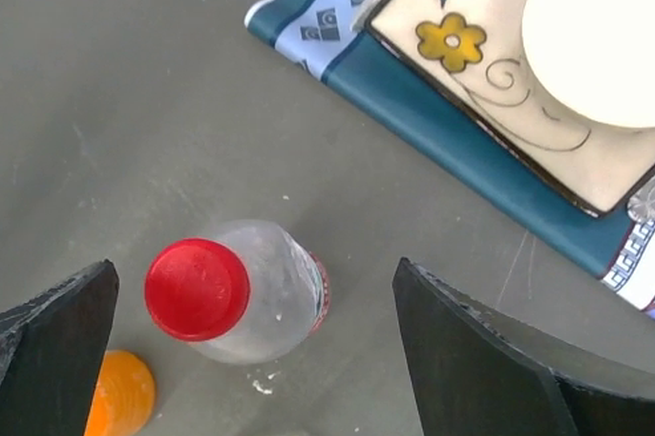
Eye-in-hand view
**How wide is the red cap, for grasping purposes? Report lengths in millimetres.**
About 32 millimetres, judging by the image.

**Can you tell me whether the orange bottle at (125, 391) or the red cap is closer to the camera?**
Going with the red cap.

